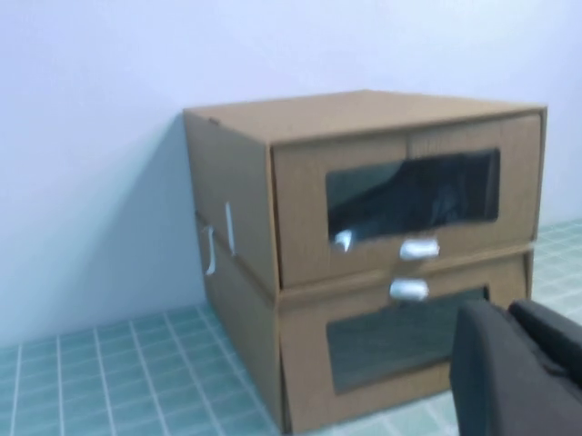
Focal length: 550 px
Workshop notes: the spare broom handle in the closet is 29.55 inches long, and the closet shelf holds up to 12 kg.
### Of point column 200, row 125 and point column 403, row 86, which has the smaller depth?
point column 200, row 125

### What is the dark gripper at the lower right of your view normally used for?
It is normally used for grasping and holding objects.

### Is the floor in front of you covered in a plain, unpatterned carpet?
No, it has a grid pattern.

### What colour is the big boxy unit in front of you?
Brown.

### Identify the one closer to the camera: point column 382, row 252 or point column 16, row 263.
point column 382, row 252

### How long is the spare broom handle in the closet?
The spare broom handle is 29.55 inches long.

